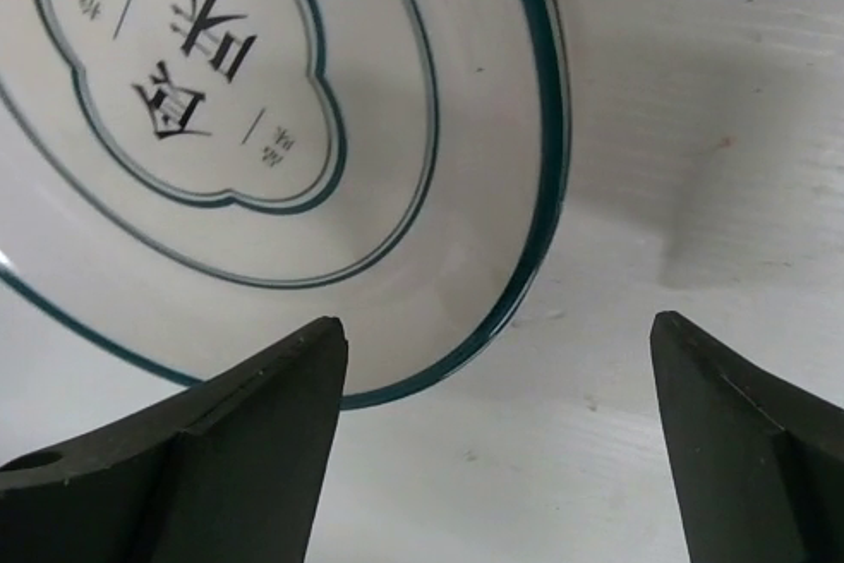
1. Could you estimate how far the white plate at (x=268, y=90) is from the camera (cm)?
15.2
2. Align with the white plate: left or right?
left
